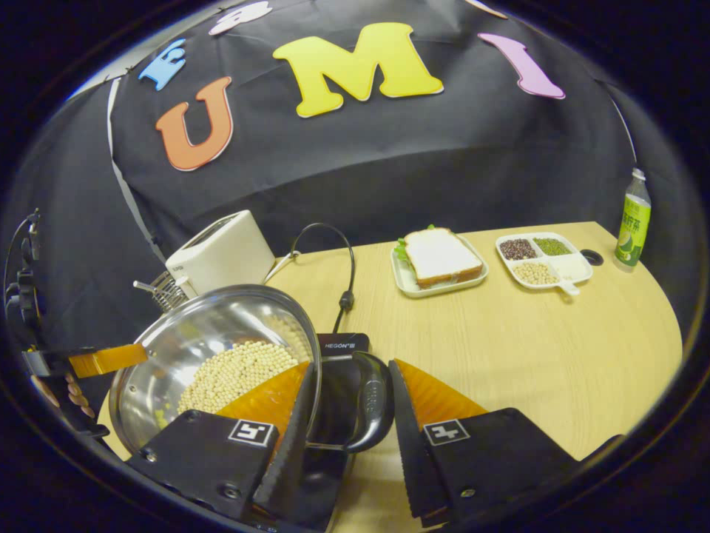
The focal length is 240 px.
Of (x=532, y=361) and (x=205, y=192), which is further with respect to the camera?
(x=205, y=192)

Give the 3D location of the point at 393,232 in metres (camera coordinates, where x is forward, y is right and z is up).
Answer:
(0.627, 0.102, 0.102)

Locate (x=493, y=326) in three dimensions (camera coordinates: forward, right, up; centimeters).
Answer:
(26.3, 18.0, -8.7)

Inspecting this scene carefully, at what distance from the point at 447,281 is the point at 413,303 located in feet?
0.21

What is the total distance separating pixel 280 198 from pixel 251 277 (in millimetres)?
267

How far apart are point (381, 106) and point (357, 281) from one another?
461mm

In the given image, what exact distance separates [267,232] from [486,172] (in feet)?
2.05

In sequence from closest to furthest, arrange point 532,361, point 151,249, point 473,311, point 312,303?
point 532,361 → point 473,311 → point 312,303 → point 151,249

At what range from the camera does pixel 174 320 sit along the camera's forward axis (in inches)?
8.99

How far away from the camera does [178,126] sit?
0.45 m

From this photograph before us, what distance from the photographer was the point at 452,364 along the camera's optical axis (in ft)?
0.77

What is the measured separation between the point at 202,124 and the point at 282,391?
0.75 metres

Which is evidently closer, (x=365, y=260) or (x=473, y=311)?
(x=473, y=311)

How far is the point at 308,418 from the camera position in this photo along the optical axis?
8.7 centimetres

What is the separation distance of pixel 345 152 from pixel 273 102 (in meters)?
0.26

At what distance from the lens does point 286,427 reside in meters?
0.07

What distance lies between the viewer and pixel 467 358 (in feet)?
0.78

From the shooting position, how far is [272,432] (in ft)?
0.20

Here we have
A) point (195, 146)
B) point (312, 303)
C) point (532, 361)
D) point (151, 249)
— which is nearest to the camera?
point (532, 361)

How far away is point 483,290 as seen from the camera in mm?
324

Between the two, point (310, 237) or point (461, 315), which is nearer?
point (461, 315)

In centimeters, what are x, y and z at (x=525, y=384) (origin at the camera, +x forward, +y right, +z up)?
(17.6, 18.5, -14.2)

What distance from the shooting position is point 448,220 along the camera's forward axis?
58.1 centimetres
